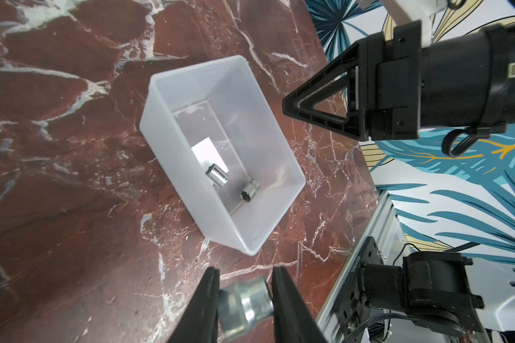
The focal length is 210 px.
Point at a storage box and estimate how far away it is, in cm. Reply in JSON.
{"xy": [238, 102], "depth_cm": 23.5}
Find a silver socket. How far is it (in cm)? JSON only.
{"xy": [244, 304], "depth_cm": 6.9}
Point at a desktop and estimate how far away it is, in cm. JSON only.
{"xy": [47, 198], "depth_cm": 14.6}
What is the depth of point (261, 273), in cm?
24.8
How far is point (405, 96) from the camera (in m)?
0.126
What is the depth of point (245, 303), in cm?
7.0
